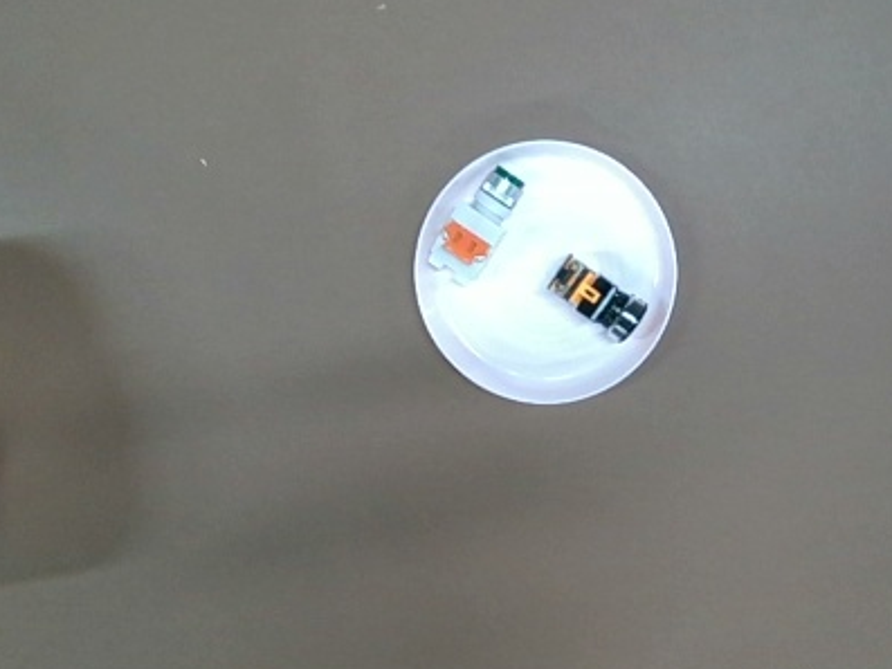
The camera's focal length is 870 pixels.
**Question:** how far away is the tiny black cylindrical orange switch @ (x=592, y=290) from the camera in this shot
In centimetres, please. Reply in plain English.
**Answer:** Seen from the camera, the tiny black cylindrical orange switch @ (x=592, y=290) lies at a depth of 60.1 centimetres.

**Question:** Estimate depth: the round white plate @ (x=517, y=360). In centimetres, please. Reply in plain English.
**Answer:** In camera coordinates, the round white plate @ (x=517, y=360) has a depth of 63.8 centimetres.

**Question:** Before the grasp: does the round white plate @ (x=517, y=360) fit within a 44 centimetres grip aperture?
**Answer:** yes

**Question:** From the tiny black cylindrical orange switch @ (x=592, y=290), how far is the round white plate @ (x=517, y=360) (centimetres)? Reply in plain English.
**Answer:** Measured point to point, the tiny black cylindrical orange switch @ (x=592, y=290) and the round white plate @ (x=517, y=360) are 8.0 centimetres apart.

